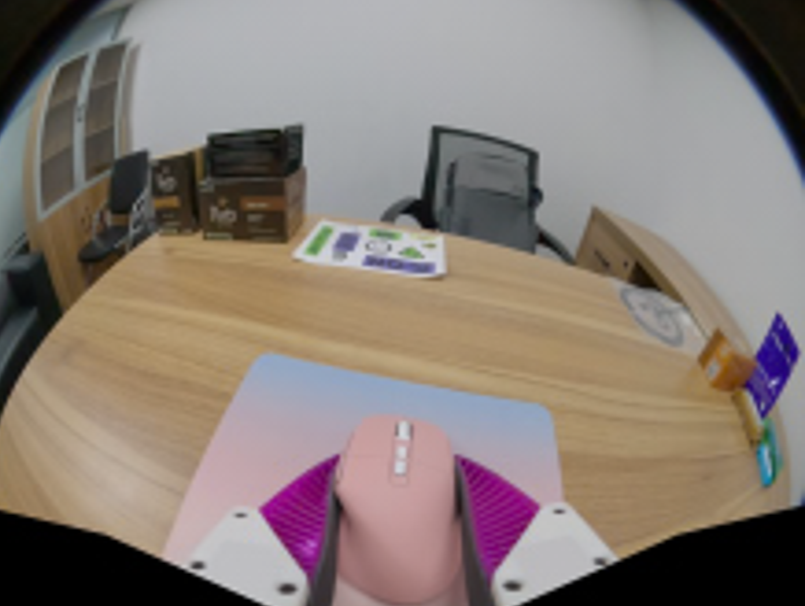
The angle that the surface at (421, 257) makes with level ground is 1°.
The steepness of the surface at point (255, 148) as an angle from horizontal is 85°.
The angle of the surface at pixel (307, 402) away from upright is 88°.
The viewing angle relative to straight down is 55°.
